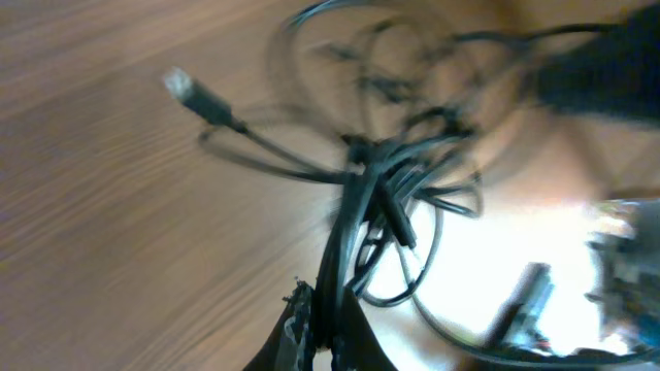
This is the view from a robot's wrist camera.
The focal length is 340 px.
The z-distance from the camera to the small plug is 355 mm.
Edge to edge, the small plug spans 29 mm.
